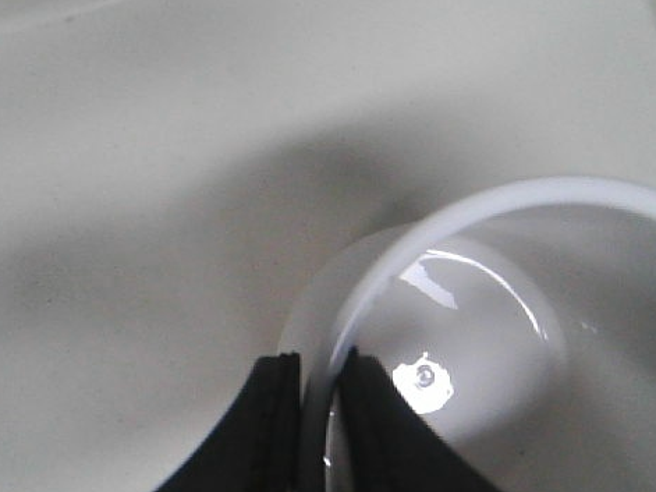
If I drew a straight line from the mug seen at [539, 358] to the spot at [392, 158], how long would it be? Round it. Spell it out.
Three inches
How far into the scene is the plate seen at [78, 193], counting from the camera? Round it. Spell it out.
Eight inches
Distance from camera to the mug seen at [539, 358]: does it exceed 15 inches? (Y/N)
N
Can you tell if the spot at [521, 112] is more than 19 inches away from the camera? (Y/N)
N
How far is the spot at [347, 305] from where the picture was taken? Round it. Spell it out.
Four inches
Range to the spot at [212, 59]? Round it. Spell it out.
Eight inches
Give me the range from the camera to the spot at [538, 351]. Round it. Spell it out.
Eight inches
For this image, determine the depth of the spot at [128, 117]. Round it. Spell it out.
Eight inches
